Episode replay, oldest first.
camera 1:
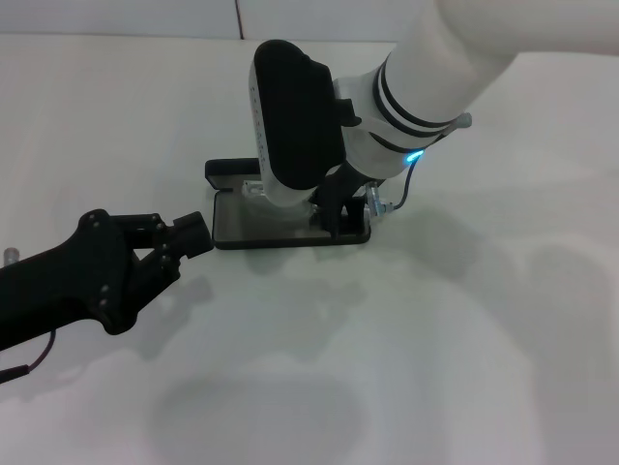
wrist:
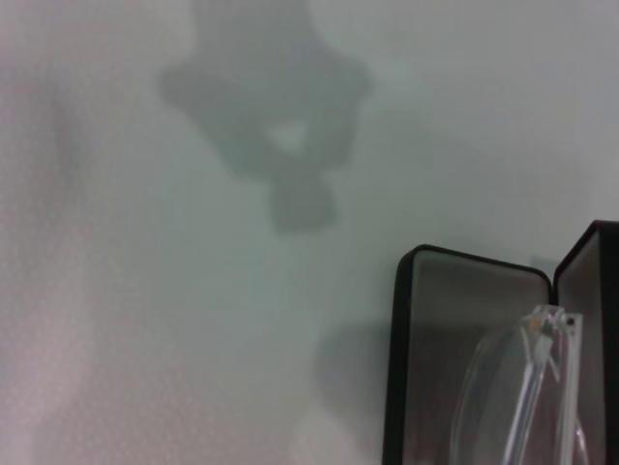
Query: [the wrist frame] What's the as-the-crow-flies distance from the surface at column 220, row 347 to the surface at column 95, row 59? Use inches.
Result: About 4.6 inches.
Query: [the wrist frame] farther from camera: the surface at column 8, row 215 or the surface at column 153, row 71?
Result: The surface at column 153, row 71.
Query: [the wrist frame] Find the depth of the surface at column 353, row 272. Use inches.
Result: About 9.0 inches.
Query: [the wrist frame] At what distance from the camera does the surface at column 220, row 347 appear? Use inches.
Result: About 8.0 inches.
